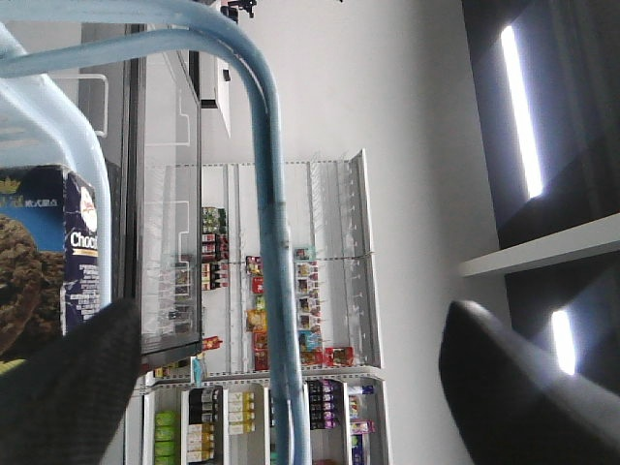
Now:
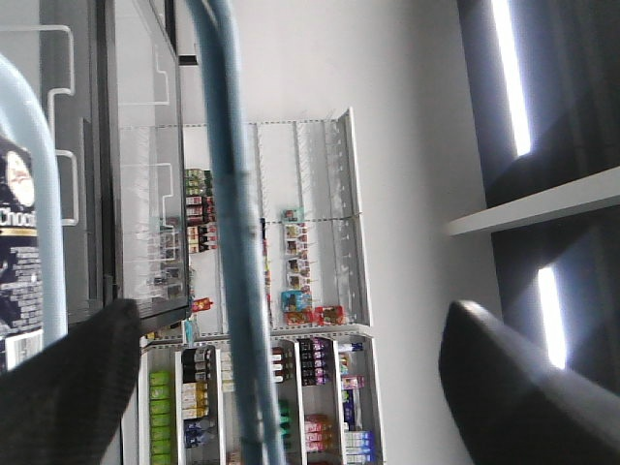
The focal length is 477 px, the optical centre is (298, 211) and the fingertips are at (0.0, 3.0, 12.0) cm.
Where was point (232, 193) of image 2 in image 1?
[272, 218]
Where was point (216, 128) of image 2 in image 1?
[260, 166]
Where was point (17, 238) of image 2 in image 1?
[85, 257]
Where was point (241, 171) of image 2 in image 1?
[280, 201]
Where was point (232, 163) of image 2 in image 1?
[272, 194]
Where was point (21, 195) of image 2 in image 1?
[89, 222]
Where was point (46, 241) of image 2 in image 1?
[102, 262]
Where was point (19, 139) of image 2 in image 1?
[84, 176]
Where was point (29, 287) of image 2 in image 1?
[90, 299]
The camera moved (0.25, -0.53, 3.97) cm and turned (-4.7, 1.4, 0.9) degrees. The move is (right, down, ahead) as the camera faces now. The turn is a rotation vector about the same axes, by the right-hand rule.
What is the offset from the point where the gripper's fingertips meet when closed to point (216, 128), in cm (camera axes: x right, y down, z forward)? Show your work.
In image 1: (260, 166)
Lens distortion: small
Corrected for the turn = (260, 166) rotated by (4.7, -1.4, -0.9) degrees = (247, 127)
Parallax in x = 247 - 216 = 31 px
Pixels from centre = 247 - 298 = -51 px
Depth = (focal length · move right - pixels from centre · move ahead) / parallax = (477 · 0.25 - (-51) · 3.97) / 31 = (119.25 - (-202.47)) / 31 = 321.72 / 31 = 10.4 cm
Right of the camera = (x - centre x) · depth / focal length = (216 - 298) · 10.4 / 477 = -1.8 cm
Down from the camera = (y - centre y) · depth / focal length = (128 - 211) · 10.4 / 477 = -1.8 cm
From the fingertips = (right, down, depth) - fingertips = (-1.8, -1.8, 10.4) - (0.0, 3.0, 12.0) = (-1.8, -4.8, -1.6) cm
Between the fingers? no
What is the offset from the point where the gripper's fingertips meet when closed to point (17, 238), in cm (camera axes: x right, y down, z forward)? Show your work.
In image 1: (85, 257)
Lens distortion: small
Corrected for the turn = (85, 257) rotated by (4.7, -1.4, -0.9) degrees = (72, 221)
Parallax in x = 72 - 17 = 55 px
Pixels from centre = 72 - 298 = -226 px
Depth = (focal length · move right - pixels from centre · move ahead) / parallax = (477 · 0.25 - (-226) · 3.97) / 55 = (119.25 - (-897.22)) / 55 = 1016.47 / 55 = 18.5 cm
Right of the camera = (x - centre x) · depth / focal length = (17 - 298) · 18.5 / 477 = -10.9 cm
Down from the camera = (y - centre y) · depth / focal length = (238 - 211) · 18.5 / 477 = 1.0 cm
From the fingertips = (right, down, depth) - fingertips = (-10.9, 1.0, 18.5) - (0.0, 3.0, 12.0) = (-10.9, -2.0, 6.5) cm
Between the fingers? no
